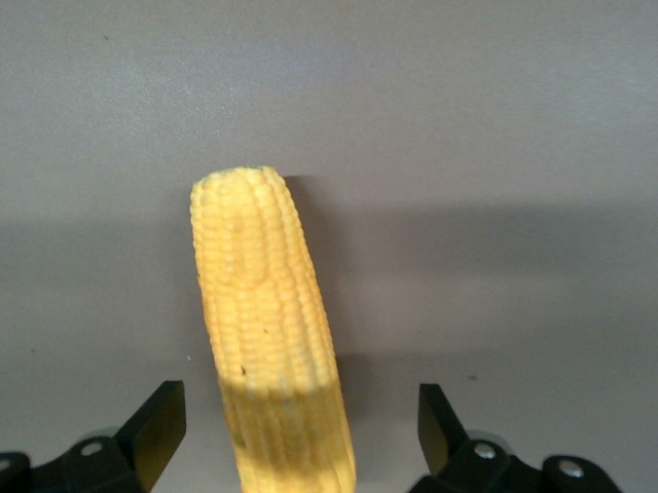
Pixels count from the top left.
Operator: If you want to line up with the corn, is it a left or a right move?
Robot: Left.
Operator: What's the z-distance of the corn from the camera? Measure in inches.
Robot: 5.5 inches.
